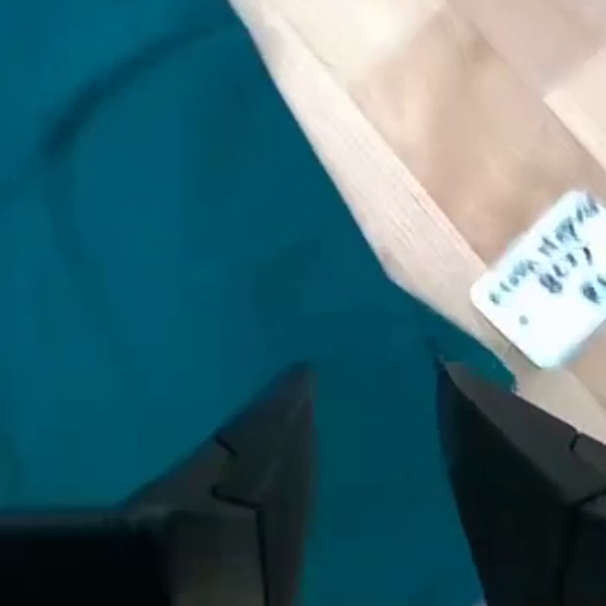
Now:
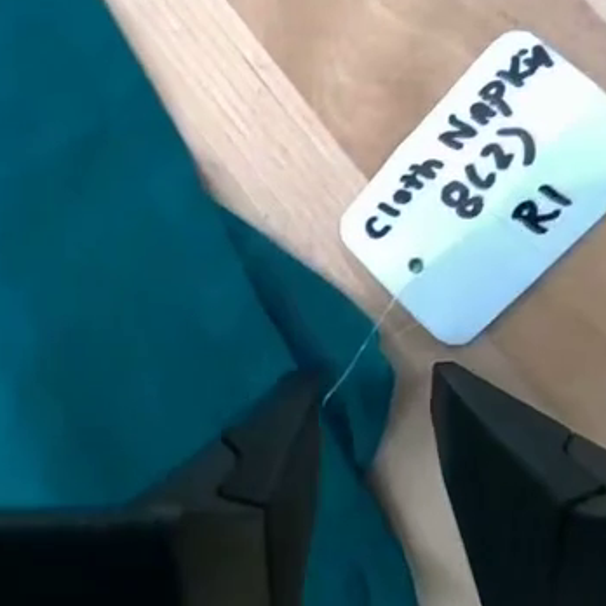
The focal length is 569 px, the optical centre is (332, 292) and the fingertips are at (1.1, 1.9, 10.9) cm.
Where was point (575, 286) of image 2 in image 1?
out of view
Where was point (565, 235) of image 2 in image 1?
out of view
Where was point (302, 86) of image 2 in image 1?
[447, 211]
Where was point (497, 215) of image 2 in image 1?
[571, 293]
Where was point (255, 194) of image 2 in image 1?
[414, 274]
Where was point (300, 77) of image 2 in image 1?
[446, 206]
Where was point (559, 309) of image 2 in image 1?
out of view
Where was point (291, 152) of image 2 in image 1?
[439, 250]
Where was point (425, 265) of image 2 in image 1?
[529, 320]
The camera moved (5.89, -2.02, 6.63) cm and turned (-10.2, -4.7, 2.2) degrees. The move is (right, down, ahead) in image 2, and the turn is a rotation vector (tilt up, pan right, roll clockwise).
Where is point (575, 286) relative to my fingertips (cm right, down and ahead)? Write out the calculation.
Same point in image 1: out of view, so can't triangulate
Estimated depth: about 10.0 cm
Right of the camera = (x - centre x) * depth / focal length = (575 - 332) * 10.0 / 569 = 4.3 cm
Down from the camera = (y - centre y) * depth / focal length = (286 - 292) * 10.0 / 569 = -0.1 cm
Offset = (right, down, depth) - fingertips = (4.3, -0.1, 10.0) - (1.1, 1.9, 10.9) = (3.2, -2.0, -0.9) cm
Between the fingers? no
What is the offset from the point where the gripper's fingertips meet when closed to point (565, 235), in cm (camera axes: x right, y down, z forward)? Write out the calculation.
Same point in image 1: out of view, so can't triangulate
Estimated depth: about 9.9 cm
Right of the camera = (x - centre x) * depth / focal length = (565 - 332) * 9.9 / 569 = 4.1 cm
Down from the camera = (y - centre y) * depth / focal length = (235 - 292) * 9.9 / 569 = -1.0 cm
Offset = (right, down, depth) - fingertips = (4.1, -1.0, 9.9) - (1.1, 1.9, 10.9) = (3.0, -2.9, -1.0) cm
Between the fingers? no
